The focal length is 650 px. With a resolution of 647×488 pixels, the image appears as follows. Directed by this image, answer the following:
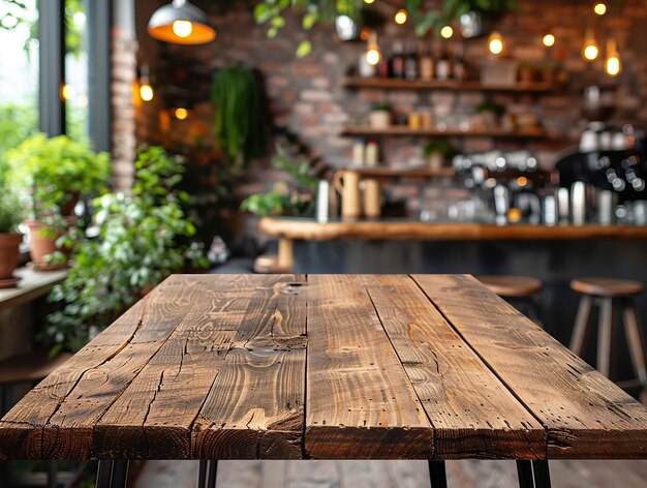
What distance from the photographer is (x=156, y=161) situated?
310 cm

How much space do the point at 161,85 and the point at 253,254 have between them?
1.50 meters

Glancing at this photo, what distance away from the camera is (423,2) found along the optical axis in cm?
508

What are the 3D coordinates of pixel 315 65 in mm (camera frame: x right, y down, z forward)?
(-67, -1552, 5637)

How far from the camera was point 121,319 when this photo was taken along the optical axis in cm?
127

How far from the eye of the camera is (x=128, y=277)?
2.54 meters

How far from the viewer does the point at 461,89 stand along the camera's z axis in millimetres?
5672

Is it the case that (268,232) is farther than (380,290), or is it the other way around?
(268,232)

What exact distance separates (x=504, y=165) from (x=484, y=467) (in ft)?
6.34

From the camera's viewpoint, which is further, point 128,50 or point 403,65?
point 403,65

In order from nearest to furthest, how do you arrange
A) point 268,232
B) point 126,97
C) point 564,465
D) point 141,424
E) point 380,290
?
point 141,424
point 380,290
point 564,465
point 268,232
point 126,97

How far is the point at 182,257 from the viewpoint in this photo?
2.81 meters

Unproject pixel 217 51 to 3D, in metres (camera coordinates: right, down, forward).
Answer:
(-0.90, -1.65, 5.53)

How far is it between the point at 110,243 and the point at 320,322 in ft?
4.87

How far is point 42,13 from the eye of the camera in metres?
3.31

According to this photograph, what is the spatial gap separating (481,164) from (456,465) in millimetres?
2370

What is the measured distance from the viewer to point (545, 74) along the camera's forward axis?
18.5 ft

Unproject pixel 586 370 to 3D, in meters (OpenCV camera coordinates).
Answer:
(0.39, 0.19, 0.96)

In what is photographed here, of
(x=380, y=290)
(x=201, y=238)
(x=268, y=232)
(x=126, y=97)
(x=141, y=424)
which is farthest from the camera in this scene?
(x=201, y=238)

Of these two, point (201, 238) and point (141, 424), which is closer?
point (141, 424)

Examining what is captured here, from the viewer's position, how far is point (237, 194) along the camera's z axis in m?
5.60

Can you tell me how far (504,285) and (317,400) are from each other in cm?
237

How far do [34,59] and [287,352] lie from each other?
268cm
